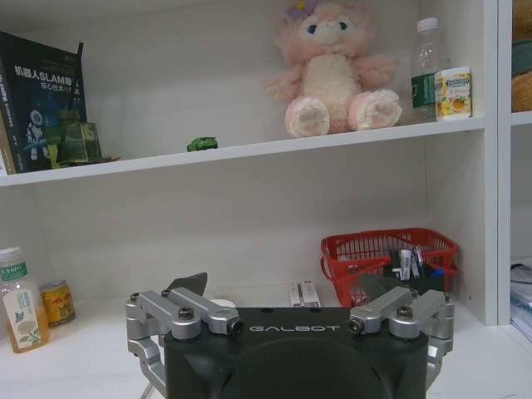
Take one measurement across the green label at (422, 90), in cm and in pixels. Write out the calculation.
True size ≈ 5.3 cm
Endpoints: (422, 75), (424, 106)
Size in the image = √((424 − 422)² + (106 − 75)²) = 31 px
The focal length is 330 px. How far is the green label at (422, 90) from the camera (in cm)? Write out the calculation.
Depth = focal length × true size ÷ size in the image = 330 × 5.3 ÷ 31 = 56.4 cm
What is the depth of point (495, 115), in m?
0.487
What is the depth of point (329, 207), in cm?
77.2
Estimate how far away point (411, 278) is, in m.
0.516
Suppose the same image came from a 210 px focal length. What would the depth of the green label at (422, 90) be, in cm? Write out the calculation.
Depth = focal length × true size ÷ size in the image = 210 × 5.3 ÷ 31 = 35.9 cm
